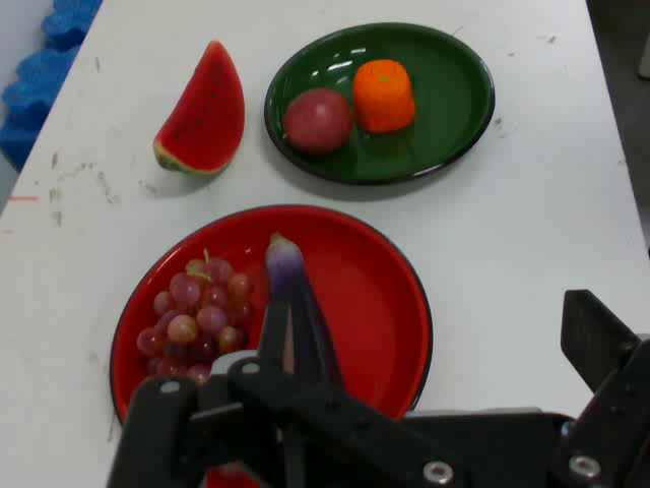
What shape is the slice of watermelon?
A wedge, roughly triangular

The red plate at (x=376, y=295) is how far from the camera? [metres] A rough figure will do. Just the number.
0.50

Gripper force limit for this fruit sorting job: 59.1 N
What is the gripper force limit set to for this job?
59.1 N

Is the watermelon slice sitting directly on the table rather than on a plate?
Yes, it's on the table

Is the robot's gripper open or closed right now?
The gripper is open, with its two fingers spread wide apart.

